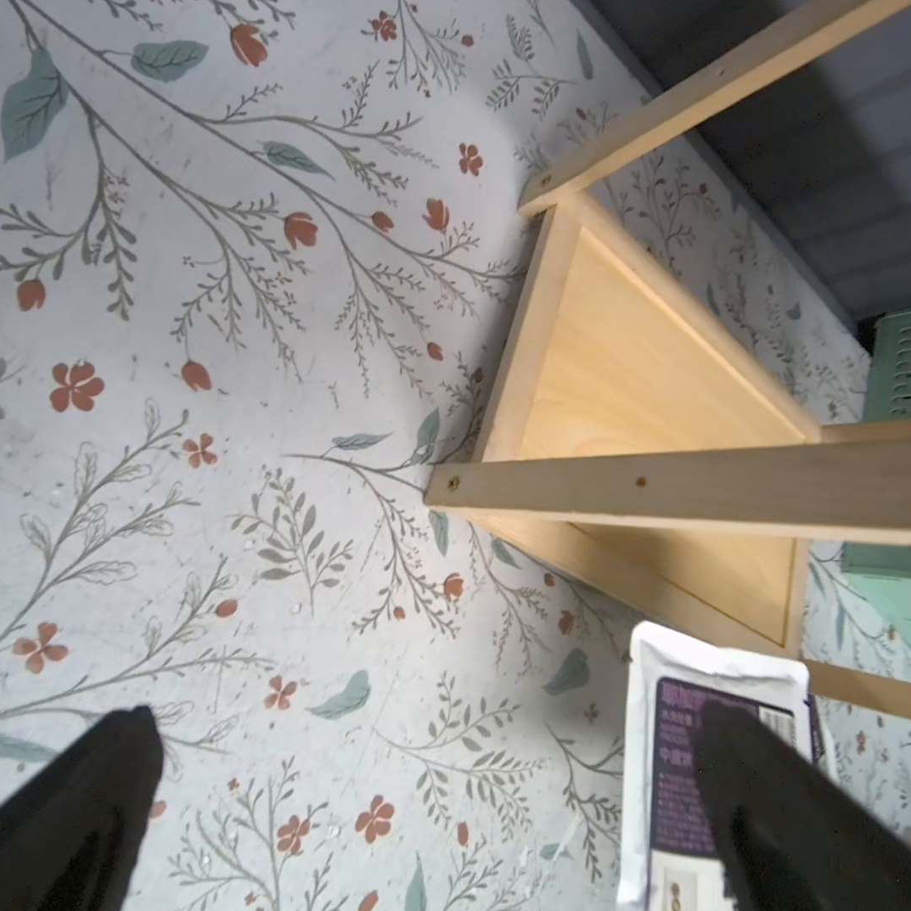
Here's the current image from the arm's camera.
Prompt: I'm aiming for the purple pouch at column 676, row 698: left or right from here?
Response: right

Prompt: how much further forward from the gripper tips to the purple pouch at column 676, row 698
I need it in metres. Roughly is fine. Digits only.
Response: 0.09

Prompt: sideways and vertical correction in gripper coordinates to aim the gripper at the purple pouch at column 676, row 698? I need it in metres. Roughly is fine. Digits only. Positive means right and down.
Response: [0.10, 0.11]

